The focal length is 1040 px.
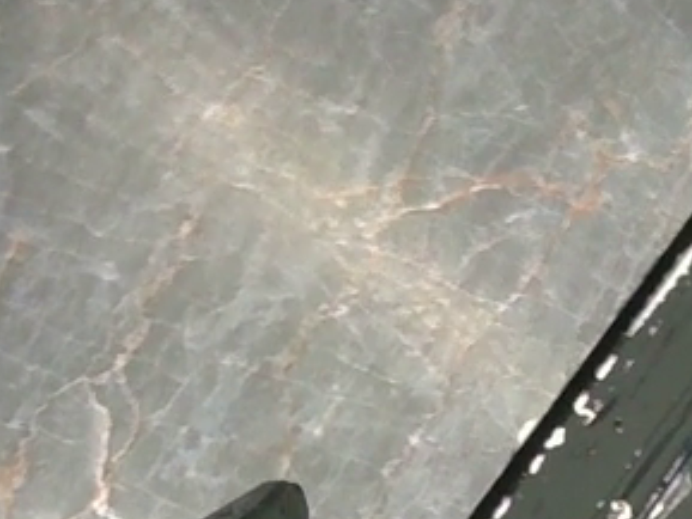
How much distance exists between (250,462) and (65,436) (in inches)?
2.15

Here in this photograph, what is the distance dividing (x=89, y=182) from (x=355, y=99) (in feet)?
0.271

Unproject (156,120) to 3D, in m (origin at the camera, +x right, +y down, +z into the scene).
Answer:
(-0.051, -0.038, 0.317)

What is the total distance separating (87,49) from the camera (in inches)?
12.13

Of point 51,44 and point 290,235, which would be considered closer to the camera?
point 51,44

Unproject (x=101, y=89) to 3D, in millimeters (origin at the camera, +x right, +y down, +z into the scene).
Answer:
(-64, -45, 311)

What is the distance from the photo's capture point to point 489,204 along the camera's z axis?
1.180ft

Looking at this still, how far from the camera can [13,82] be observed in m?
0.302

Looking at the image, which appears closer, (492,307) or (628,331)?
(492,307)

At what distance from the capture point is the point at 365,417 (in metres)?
0.350

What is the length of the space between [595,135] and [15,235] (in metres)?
0.192

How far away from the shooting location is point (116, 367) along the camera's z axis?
1.048ft

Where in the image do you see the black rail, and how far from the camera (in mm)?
[676, 436], 402 mm

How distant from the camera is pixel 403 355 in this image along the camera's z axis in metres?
0.353

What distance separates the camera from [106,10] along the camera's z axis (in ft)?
1.014

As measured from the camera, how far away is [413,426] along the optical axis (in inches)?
14.07

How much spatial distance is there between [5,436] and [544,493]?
7.27 inches

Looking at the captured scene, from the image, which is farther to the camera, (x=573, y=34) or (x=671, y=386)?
(x=671, y=386)
